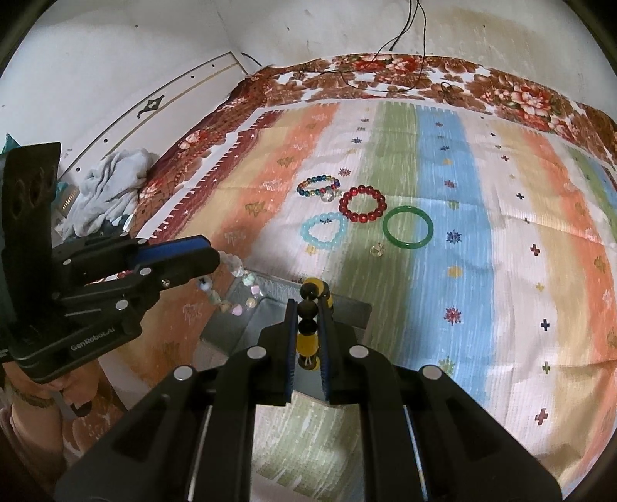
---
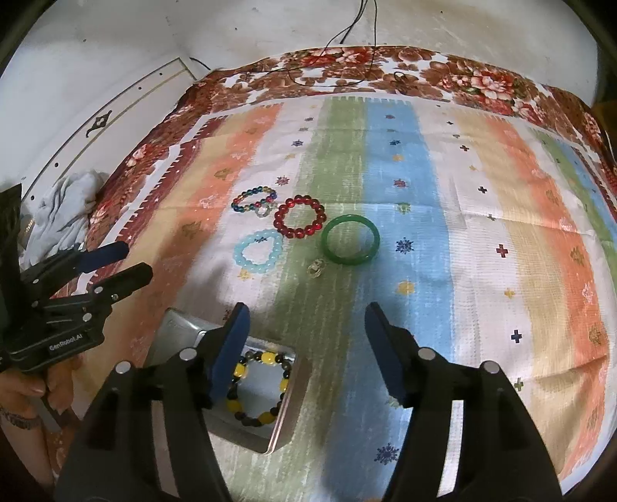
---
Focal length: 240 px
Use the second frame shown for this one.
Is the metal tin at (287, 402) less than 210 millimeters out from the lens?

Yes.

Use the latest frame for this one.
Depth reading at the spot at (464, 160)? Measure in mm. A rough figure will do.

About 338 millimeters.

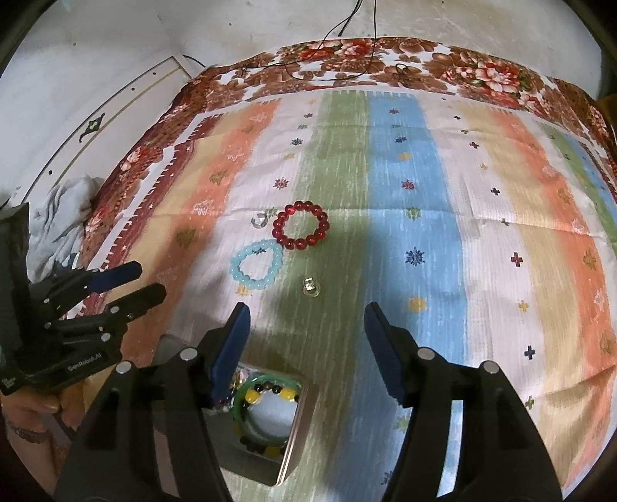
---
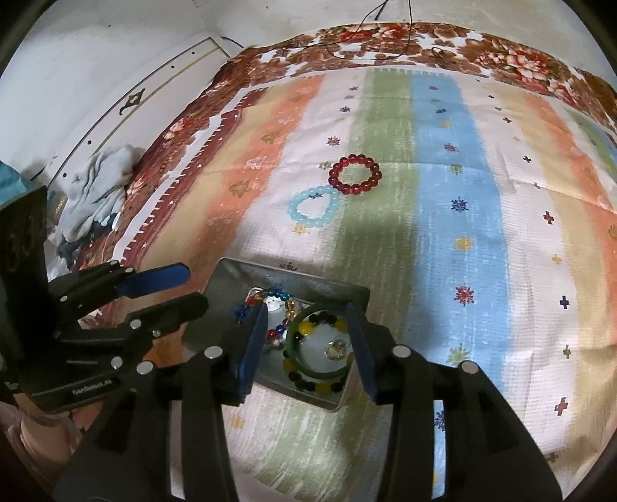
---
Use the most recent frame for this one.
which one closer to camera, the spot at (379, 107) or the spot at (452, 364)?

The spot at (452, 364).

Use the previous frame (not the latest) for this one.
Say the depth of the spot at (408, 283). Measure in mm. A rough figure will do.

About 234 millimeters.

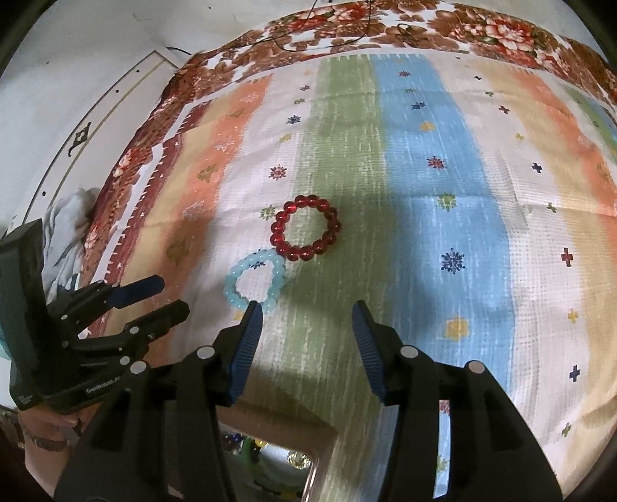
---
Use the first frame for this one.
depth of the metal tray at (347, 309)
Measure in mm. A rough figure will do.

About 201 millimeters.

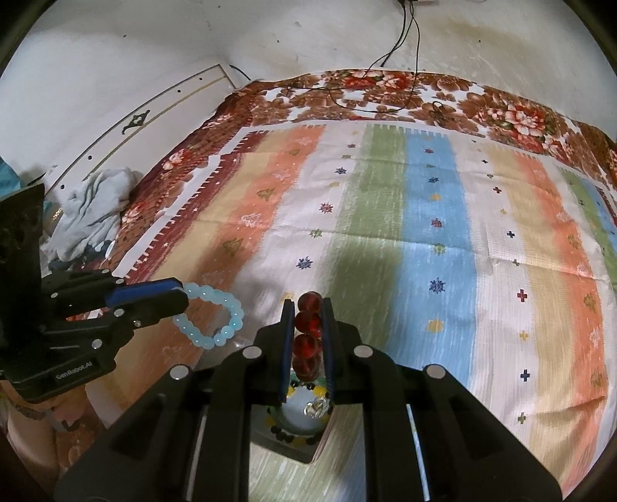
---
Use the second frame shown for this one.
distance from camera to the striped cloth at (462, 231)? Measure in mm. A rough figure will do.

About 266 millimeters.

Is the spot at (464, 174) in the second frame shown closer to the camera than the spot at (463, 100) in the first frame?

Yes.

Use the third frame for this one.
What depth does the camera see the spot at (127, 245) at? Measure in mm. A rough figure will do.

About 363 millimeters.

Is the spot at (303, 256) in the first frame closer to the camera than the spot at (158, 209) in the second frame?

Yes.

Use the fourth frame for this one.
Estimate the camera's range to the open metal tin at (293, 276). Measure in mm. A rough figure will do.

About 194 millimeters.

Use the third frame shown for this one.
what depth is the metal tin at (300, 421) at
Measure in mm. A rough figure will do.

About 137 millimeters.

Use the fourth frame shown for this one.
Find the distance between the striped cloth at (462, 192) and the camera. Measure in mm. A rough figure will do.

About 249 millimeters.

